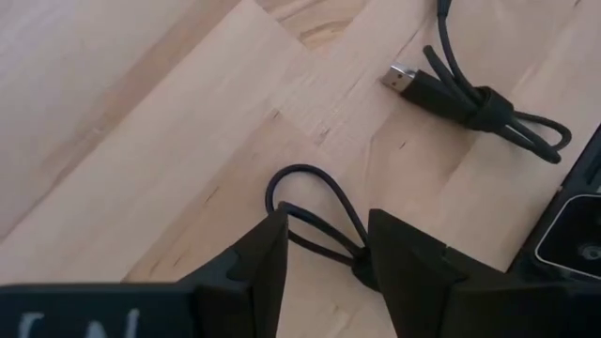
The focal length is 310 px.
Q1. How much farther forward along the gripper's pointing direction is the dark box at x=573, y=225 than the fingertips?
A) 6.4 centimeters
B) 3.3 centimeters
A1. B)

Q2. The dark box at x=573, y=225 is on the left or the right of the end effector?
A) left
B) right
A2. B)

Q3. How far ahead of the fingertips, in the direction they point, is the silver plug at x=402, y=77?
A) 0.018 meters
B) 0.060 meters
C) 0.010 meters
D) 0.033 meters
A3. B)

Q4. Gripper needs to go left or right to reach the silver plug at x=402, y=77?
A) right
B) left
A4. A)

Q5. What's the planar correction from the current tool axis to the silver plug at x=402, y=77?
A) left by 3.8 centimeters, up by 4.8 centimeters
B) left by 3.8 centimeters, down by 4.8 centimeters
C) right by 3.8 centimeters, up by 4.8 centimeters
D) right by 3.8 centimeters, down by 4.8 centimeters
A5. C)

